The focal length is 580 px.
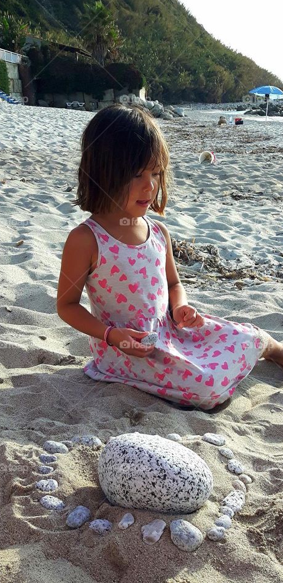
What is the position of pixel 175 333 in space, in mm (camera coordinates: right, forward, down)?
(168, 2883, 212)

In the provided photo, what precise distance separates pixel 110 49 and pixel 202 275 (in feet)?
127

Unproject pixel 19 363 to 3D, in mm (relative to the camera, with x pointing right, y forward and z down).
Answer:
(-614, 2901, 365)

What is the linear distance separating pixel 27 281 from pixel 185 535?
2591mm

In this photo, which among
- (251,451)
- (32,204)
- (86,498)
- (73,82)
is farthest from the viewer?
(73,82)

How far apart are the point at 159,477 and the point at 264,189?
6.75 m

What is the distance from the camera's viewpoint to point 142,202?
8.12 feet

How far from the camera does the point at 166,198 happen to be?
2.74 metres

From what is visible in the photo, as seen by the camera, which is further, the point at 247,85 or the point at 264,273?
the point at 247,85

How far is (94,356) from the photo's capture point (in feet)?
9.23

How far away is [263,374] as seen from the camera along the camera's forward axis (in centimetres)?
305

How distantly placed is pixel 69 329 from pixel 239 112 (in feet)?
130

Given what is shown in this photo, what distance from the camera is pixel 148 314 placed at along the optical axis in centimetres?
271

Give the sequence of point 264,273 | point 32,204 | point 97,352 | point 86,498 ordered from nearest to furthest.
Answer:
point 86,498 < point 97,352 < point 264,273 < point 32,204

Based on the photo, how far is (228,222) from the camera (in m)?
6.16

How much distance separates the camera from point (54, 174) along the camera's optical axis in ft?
26.1

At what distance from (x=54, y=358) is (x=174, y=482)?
137 centimetres

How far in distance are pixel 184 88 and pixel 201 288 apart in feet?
165

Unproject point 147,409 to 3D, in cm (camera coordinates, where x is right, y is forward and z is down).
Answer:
(3, 252, 52)

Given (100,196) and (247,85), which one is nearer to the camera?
(100,196)

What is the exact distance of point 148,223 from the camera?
2873 millimetres

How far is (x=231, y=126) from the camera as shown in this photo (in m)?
22.8

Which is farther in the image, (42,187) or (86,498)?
(42,187)
